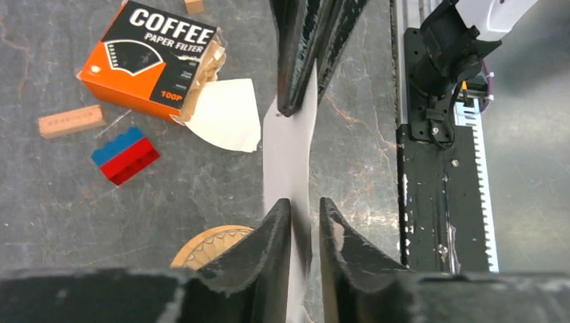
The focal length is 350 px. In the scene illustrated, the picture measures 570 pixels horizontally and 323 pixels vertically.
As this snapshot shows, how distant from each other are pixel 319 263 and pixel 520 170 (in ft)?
1.088

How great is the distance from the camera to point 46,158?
17.98 inches

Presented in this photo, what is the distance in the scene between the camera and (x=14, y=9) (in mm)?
526

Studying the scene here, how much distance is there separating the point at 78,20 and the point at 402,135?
0.505m

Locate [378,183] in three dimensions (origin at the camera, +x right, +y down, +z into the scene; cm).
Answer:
(13.0, 3.0, 47.1)

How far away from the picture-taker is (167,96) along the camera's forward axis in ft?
1.428

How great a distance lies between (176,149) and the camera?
1.543 feet

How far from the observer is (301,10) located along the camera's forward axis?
102 millimetres

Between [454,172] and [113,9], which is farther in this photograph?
[113,9]

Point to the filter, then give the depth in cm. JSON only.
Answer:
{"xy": [288, 146], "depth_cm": 14.3}

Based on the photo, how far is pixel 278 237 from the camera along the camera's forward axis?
10.1 cm

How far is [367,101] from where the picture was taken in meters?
0.513

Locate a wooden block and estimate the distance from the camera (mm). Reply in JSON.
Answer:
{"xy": [70, 121], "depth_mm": 460}

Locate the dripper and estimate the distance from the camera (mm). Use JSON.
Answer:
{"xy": [204, 245], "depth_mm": 339}

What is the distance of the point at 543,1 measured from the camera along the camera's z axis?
1.973 ft

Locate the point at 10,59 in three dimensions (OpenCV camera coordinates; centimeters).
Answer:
(-37.6, -14.0, 50.0)

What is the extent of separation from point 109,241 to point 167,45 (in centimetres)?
25.6

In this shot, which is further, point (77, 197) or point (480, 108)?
point (480, 108)

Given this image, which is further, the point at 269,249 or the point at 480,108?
the point at 480,108

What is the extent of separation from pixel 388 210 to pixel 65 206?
1.337ft
